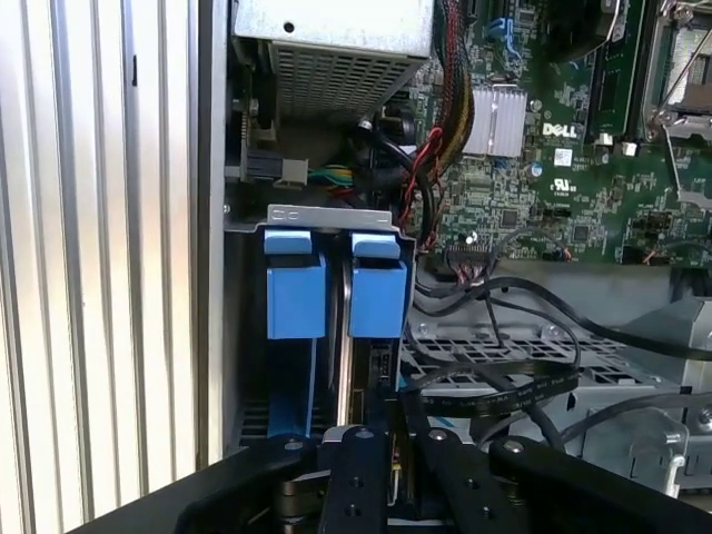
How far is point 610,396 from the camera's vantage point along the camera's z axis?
248mm

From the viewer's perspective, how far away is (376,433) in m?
0.107

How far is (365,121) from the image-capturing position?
0.262 meters

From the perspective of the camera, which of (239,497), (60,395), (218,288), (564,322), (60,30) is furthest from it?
(564,322)

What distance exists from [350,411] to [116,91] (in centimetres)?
24.9

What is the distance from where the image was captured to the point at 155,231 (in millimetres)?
294

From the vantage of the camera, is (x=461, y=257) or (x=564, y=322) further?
(x=564, y=322)

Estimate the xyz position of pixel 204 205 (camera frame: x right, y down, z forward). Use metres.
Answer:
(-0.047, -0.021, 0.138)

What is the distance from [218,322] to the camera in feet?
0.470

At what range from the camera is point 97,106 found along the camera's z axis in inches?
10.86

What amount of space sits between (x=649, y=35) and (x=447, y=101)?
0.186 metres

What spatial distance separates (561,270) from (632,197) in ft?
0.242

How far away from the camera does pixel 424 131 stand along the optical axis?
28.7 cm

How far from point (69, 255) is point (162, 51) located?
14.5 centimetres

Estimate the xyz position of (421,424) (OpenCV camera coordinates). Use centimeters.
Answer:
(1.7, 4.0, 11.6)

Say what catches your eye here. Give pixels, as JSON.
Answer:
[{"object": "black flat wire", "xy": [510, 396]}]

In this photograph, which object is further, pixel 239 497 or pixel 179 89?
pixel 179 89

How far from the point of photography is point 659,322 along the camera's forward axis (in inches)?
10.93
